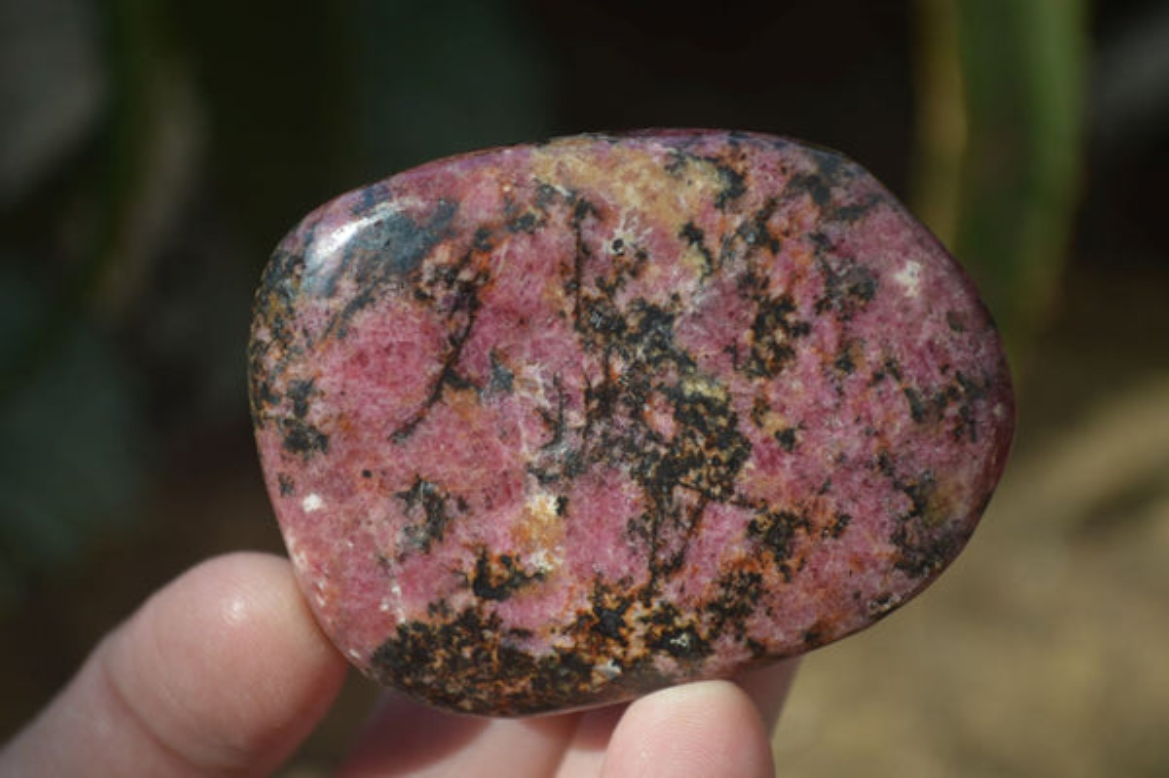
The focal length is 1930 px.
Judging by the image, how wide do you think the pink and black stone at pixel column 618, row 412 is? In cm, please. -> 7.0 cm or so.
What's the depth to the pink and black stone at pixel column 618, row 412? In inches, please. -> The depth is 7.1 in.
